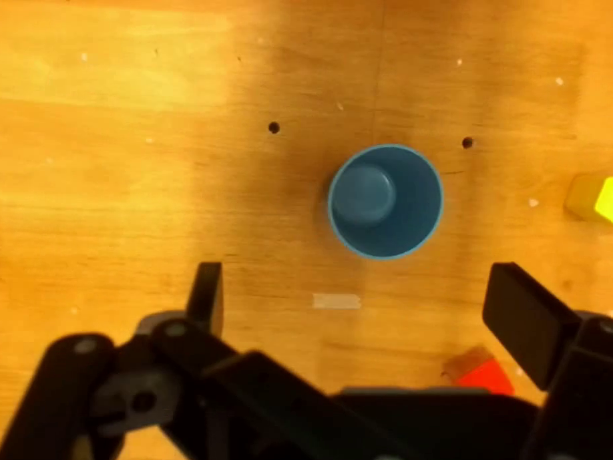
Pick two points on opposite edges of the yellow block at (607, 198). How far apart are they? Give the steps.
Real size ≈ 3.5 cm
Edges: (606, 222), (608, 177)
Size in the image = √((608 − 606)² + (222 − 177)²) = 45 px
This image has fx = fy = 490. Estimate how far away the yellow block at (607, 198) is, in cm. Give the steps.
Distance from the camera = focal length × real size ÷ size in the image = 490 × 3.5 ÷ 45 = 38.1 cm
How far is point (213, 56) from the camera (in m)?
0.40
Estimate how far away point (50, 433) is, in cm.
8.2
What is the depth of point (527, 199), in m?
0.41
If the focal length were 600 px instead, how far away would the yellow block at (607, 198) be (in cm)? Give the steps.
Distance from the camera = focal length × real size ÷ size in the image = 600 × 3.5 ÷ 45 = 46.7 cm
